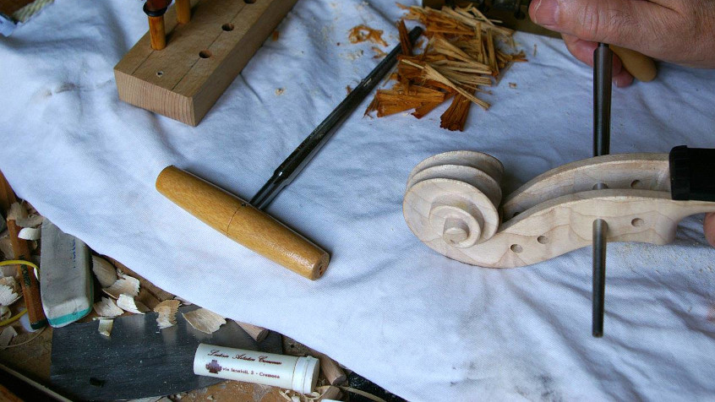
<question>What size is the glue tube at pixel (257, 367) along its longest edge in cm? No need to be exact. Just the number.</question>
<answer>6</answer>
<question>Taking depth into account, what's the distance between the metal rod at pixel (325, 129) and the t-handle tool at pixel (599, 116) in cm? No need to be exact. Just the number.</question>
<answer>14</answer>
<question>Check whether the width of the metal rod at pixel (325, 129) is under 2 centimeters. Reply YES or NO.</question>
<answer>YES</answer>
<question>What's the distance to the t-handle tool at pixel (599, 116) from the camera position in cm? No need to be exact. Just the number.</question>
<answer>51</answer>
